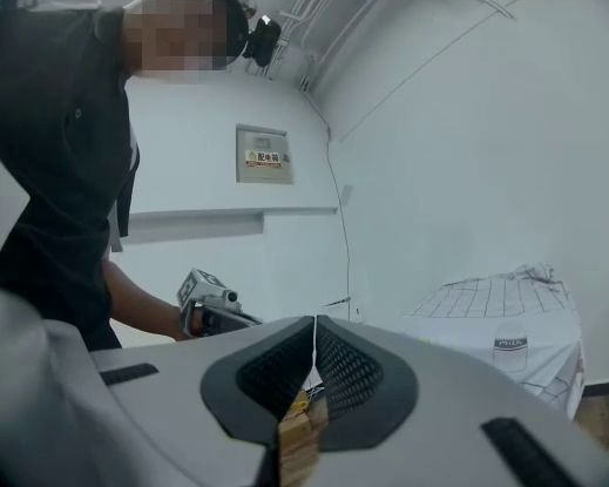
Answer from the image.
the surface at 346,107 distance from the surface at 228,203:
5ft
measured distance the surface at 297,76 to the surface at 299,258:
7ft
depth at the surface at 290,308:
4ft
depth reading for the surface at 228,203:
4ft
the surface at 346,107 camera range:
5ft
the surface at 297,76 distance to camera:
5ft
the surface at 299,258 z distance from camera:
5ft
